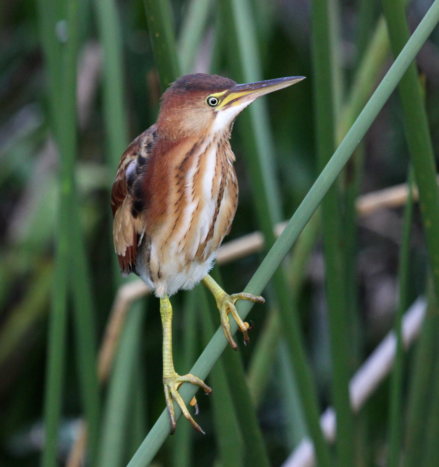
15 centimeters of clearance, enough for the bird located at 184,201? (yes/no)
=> yes
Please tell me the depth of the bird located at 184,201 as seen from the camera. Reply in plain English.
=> Close to 60.1 centimeters.
